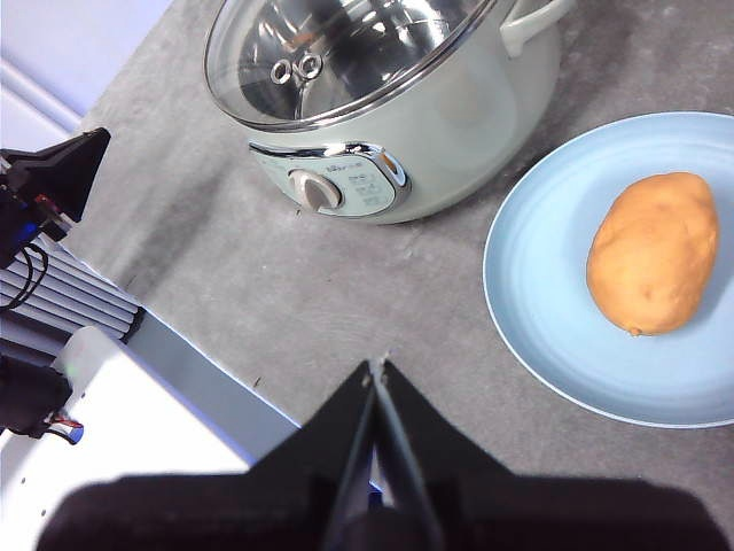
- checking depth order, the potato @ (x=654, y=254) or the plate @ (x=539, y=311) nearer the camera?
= potato
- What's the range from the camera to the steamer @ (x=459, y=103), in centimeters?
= 31.4
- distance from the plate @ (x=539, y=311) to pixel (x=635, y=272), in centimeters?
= 7.5
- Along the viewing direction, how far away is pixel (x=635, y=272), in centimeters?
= 27.1
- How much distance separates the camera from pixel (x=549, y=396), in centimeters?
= 31.7
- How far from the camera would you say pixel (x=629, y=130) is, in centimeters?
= 34.6
